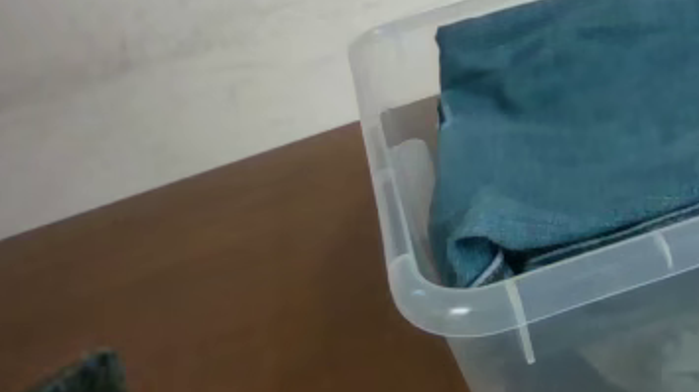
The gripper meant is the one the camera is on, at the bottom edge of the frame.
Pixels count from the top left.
> How far to the left or right of where the gripper is pointing is the blue cloth located at [652, 97]?
Right by 4.0 in
> How far is the blue cloth located at [652, 97] beyond where the jaws currently end, along the gripper axis?
8.7 in
